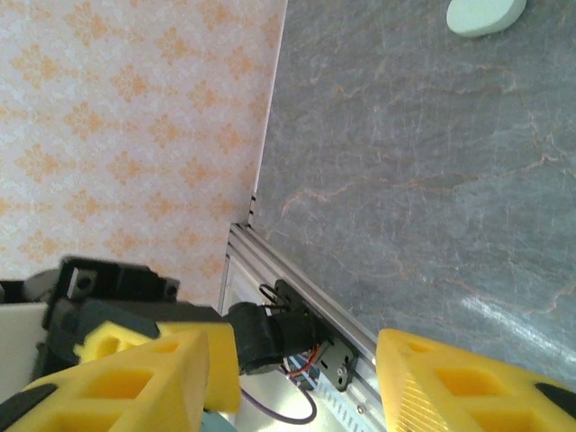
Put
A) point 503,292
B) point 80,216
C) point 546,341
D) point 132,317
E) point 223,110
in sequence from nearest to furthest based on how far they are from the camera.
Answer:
point 132,317 < point 546,341 < point 503,292 < point 80,216 < point 223,110

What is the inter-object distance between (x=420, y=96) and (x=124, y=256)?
22.93 inches

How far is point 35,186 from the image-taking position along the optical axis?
1.811 ft

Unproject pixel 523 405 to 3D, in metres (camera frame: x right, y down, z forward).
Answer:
(0.038, 0.032, 0.058)

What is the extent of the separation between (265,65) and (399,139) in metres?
0.395

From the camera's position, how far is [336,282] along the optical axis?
0.486 metres

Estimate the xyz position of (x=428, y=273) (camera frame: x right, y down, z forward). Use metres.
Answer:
(0.143, 0.062, 0.365)

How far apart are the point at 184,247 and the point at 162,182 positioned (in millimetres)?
149

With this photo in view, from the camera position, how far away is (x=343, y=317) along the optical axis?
47.5 cm

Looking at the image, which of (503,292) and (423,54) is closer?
(503,292)

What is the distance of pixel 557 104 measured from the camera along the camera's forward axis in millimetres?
269

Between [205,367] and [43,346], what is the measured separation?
0.114 metres

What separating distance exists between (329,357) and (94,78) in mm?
549

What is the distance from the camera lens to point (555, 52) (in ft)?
0.885

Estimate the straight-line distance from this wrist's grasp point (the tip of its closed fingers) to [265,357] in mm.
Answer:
381

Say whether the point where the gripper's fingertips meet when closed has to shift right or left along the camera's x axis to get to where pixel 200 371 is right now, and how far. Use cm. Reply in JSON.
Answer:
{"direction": "left", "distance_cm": 2.3}

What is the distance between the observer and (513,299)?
29.7 cm

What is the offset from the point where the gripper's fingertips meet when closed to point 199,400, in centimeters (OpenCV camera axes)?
(-2.3, 1.0, -0.9)

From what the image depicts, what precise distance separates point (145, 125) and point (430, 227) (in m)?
0.497

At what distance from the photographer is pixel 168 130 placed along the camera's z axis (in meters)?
0.632

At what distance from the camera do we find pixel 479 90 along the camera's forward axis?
318mm

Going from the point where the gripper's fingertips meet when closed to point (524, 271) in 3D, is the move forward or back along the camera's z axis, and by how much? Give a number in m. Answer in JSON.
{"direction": "forward", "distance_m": 0.197}

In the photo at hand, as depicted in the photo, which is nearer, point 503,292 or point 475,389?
point 475,389

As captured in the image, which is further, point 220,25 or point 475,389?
point 220,25

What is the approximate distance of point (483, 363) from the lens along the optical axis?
0.071 m

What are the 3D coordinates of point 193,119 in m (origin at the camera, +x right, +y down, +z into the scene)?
(-0.181, -0.173, 0.649)

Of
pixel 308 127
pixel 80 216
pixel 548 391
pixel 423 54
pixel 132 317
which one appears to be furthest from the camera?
pixel 80 216
